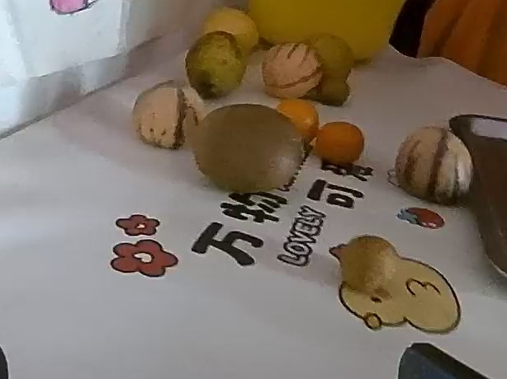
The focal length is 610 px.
- The large brown kiwi at (245, 147) width?
A: 63 mm B: 36 mm C: 20 mm
- A
- Compute the depth of the yellow bowl at (291, 6) in camera coordinates.
A: 622 mm B: 929 mm
- A
- How far does the camera sit from the small tan fruit at (167, 114)?
A: 159 mm B: 248 mm C: 102 mm D: 387 mm
- D
